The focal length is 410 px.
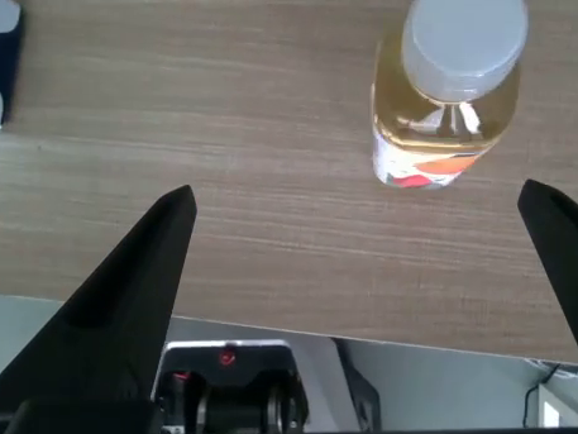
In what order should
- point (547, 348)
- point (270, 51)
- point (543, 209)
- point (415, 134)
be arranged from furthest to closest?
point (270, 51)
point (547, 348)
point (415, 134)
point (543, 209)

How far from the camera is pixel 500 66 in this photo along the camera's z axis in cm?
11.2

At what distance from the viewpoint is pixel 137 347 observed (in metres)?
0.084

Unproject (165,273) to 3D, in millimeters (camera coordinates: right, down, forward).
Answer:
(-29, 14, 102)

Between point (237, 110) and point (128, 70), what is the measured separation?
0.342 ft

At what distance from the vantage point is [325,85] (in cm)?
32.7

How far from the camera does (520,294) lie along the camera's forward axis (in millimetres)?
284

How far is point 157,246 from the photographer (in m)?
0.098

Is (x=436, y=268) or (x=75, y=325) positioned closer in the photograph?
(x=75, y=325)

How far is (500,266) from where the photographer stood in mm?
289

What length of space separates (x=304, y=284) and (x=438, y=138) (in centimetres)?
17.8

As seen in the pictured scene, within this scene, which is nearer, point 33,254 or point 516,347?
point 516,347

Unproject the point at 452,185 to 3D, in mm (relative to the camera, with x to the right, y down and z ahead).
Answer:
(123, -24, 301)

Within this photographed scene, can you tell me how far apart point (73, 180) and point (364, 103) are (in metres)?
0.249

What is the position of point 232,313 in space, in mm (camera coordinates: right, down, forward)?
(-43, 74, 323)

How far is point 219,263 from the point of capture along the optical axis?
0.329 metres

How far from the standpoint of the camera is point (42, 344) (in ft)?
0.240

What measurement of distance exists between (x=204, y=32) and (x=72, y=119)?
0.442 ft

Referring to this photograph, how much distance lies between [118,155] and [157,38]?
4.11 inches

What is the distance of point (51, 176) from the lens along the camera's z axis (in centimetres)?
36.5

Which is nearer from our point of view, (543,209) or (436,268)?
(543,209)

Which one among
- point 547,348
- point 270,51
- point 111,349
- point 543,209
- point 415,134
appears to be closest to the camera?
point 111,349
